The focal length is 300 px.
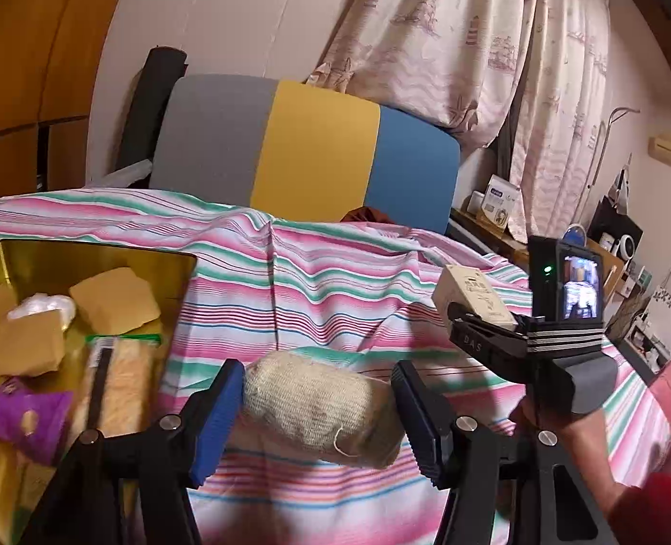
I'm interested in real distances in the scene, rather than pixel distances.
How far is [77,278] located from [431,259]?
554 mm

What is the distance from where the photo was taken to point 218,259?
1.058ft

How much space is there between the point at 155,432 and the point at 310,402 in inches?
2.18

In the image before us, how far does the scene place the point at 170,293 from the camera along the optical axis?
0.24 meters

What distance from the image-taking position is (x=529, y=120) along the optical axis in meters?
1.05

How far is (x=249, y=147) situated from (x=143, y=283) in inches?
30.93

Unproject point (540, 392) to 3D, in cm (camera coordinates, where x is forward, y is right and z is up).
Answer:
(14.2, 13.3, -7.4)

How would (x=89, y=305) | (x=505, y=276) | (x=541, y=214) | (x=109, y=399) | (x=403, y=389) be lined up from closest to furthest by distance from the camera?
1. (x=403, y=389)
2. (x=109, y=399)
3. (x=89, y=305)
4. (x=505, y=276)
5. (x=541, y=214)

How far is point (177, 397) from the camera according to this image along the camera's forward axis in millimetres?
161

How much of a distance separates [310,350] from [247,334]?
56 mm

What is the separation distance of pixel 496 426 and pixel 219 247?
0.36 m

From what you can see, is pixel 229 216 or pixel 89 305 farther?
pixel 229 216

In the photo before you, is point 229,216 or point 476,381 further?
point 229,216

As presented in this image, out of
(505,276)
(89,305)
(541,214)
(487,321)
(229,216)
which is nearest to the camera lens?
(89,305)

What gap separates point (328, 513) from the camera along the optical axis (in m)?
0.12

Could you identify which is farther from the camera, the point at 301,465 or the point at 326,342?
the point at 326,342

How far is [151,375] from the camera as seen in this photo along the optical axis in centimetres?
15.5

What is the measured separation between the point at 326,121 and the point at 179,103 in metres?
0.52

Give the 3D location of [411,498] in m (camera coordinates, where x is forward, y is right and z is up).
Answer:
(0.141, 0.051, -0.142)

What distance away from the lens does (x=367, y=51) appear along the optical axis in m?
0.94

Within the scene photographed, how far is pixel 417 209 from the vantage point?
41.31 inches

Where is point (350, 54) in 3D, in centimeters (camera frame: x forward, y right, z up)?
(92.4, 7.6, 86.2)

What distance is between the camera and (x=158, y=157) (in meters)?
0.81
